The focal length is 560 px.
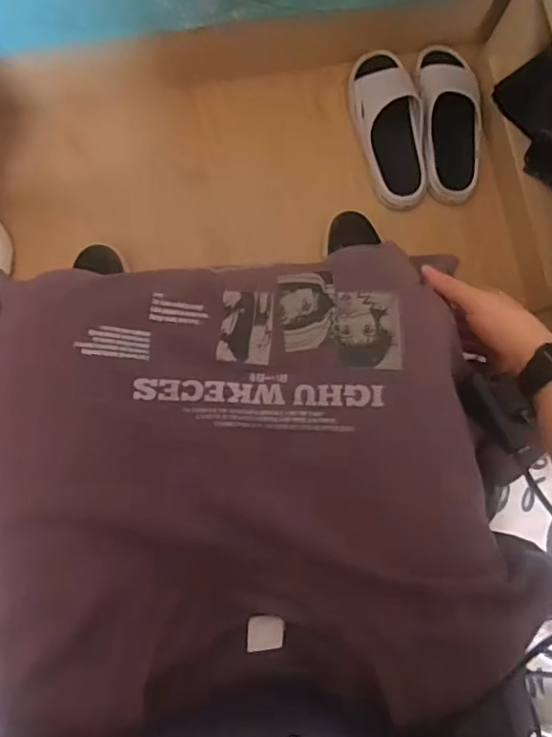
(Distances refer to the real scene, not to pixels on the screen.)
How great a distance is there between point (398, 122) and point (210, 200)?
356 millimetres

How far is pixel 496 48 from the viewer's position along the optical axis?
35.67 inches

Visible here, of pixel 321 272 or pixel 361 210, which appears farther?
pixel 361 210

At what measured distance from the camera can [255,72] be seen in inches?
39.62

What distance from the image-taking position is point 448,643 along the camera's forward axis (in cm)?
36.0

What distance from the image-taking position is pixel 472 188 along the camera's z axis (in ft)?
3.227

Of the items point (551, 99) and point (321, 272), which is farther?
point (551, 99)

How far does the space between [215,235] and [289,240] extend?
5.07 inches

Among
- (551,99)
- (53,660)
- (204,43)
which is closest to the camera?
(53,660)

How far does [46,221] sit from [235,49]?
457 mm

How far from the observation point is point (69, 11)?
75.9 centimetres

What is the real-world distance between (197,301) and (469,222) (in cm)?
74.0

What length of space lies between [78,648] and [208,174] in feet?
2.641

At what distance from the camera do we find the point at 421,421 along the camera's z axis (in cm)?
37.8

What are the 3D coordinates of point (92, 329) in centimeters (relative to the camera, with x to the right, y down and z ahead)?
(-12.3, -2.6, 38.7)

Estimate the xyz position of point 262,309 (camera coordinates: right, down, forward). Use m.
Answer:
(-0.009, -0.043, 0.406)

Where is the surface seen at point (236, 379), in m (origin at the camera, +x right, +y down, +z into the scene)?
(-0.027, 0.007, 0.402)

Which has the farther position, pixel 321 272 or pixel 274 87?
pixel 274 87

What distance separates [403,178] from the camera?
3.195 ft

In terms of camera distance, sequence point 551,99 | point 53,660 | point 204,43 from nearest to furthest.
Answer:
1. point 53,660
2. point 551,99
3. point 204,43

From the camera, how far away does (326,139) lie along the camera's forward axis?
0.996 meters

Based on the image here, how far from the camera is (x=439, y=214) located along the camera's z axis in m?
0.992

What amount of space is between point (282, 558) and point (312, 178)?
2.530ft
